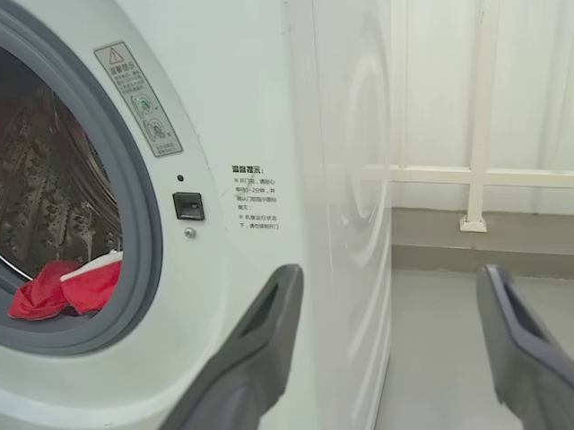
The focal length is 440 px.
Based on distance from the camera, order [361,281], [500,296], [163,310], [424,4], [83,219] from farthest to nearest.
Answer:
1. [424,4]
2. [83,219]
3. [361,281]
4. [163,310]
5. [500,296]

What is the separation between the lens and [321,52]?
30.8 centimetres

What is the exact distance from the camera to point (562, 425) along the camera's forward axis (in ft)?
0.19

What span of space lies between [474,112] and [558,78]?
23.8 centimetres

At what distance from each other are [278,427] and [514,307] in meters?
0.35

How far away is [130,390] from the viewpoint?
45.8 cm

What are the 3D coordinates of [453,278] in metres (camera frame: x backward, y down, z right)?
(-1.002, 0.153, 0.394)

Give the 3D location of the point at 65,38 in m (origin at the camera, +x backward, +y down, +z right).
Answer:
(-0.329, -0.123, -0.151)

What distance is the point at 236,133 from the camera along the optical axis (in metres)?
0.29

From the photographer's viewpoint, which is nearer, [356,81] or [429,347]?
[356,81]

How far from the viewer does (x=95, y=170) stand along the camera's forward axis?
2.682ft

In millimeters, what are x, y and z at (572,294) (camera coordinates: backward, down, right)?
(-940, 192, 673)

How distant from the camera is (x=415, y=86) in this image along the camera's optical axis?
1068 millimetres

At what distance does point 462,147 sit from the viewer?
3.563 ft

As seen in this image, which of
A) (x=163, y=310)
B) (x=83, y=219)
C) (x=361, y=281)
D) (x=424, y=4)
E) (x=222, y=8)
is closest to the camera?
(x=222, y=8)

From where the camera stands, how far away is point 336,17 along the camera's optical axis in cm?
33.4

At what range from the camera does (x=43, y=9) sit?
325 mm

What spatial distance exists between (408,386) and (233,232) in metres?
0.57

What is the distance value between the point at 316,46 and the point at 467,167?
2.882 feet

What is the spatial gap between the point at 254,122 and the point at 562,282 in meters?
1.01

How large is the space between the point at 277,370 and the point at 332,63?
0.29 metres

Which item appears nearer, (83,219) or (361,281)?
(361,281)

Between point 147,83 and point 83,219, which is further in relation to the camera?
point 83,219
